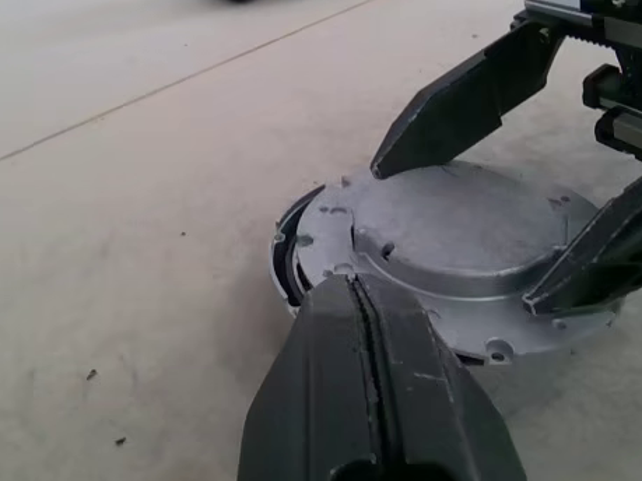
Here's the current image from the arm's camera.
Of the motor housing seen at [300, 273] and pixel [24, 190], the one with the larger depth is pixel [24, 190].
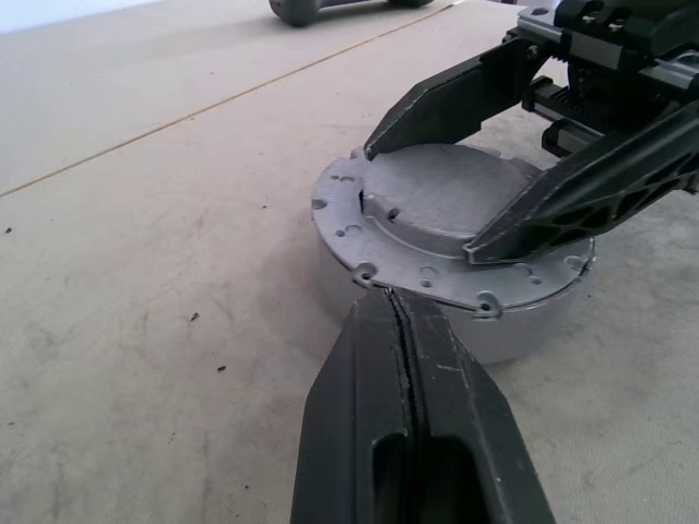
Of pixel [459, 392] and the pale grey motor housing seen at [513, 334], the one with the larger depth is the pale grey motor housing seen at [513, 334].
